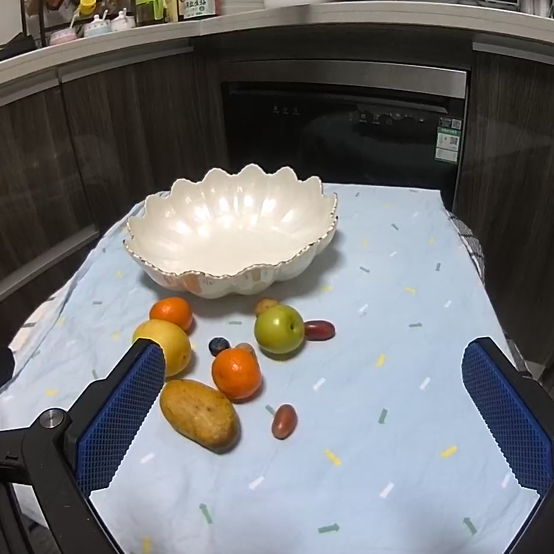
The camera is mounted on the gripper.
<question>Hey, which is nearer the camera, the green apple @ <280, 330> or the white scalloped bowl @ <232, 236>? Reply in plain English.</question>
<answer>Between the green apple @ <280, 330> and the white scalloped bowl @ <232, 236>, the one more in the foreground is the green apple.</answer>
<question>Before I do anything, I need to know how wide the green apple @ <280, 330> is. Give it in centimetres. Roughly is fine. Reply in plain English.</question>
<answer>The green apple @ <280, 330> has a width of 5 cm.</answer>
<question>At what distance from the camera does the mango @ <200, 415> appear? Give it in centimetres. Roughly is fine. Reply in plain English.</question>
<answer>The distance from the camera to the mango @ <200, 415> is 25 cm.</answer>
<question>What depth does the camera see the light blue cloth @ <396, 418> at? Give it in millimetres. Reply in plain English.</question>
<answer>The light blue cloth @ <396, 418> lies at roughly 268 mm from the camera.</answer>
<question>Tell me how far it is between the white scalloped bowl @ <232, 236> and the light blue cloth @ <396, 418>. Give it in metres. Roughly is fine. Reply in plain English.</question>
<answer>Measured point to point, the white scalloped bowl @ <232, 236> and the light blue cloth @ <396, 418> are 0.35 m apart.</answer>
